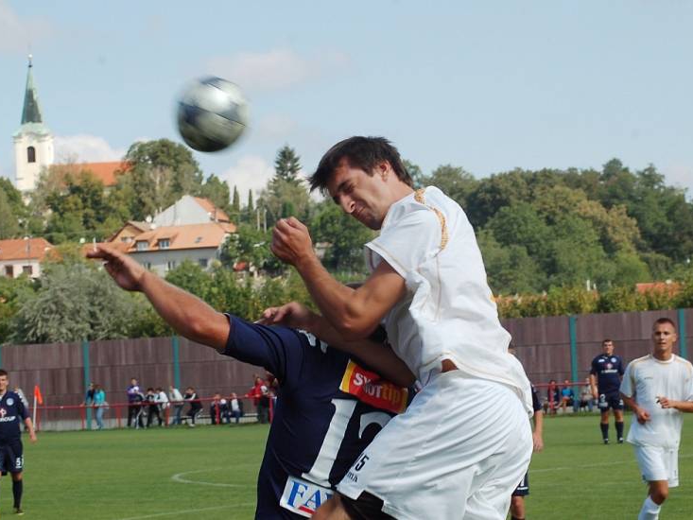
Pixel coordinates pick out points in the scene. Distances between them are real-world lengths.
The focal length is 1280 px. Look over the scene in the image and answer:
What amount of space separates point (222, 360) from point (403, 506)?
4401 cm

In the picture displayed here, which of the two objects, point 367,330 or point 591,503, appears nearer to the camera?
point 367,330

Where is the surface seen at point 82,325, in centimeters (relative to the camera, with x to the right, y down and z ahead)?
(-1338, 333, 6486)

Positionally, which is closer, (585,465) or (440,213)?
(440,213)

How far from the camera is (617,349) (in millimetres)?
43751

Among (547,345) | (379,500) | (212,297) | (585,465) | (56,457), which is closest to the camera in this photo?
(379,500)

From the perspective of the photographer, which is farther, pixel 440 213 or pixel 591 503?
pixel 591 503

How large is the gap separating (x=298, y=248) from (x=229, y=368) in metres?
44.3

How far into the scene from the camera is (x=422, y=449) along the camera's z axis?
4.78 meters

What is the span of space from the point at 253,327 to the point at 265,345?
88 millimetres

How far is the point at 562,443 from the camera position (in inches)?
1018

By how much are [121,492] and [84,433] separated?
24491mm

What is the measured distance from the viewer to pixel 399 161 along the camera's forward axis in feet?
17.1

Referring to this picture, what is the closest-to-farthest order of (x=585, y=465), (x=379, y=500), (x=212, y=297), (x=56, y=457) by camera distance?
(x=379, y=500), (x=585, y=465), (x=56, y=457), (x=212, y=297)

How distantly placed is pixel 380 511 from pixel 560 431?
87.0 feet

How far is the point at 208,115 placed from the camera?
634 centimetres

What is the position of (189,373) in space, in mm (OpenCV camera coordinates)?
(-6082, 4415, 49552)

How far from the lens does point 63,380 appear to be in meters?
51.4

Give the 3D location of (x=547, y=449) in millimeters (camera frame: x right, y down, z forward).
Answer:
(3821, 3597, 24237)

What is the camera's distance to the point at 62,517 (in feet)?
52.8

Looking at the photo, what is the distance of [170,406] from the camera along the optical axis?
154 ft

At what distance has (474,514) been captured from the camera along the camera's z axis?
16.1ft

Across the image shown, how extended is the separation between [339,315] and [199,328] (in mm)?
580
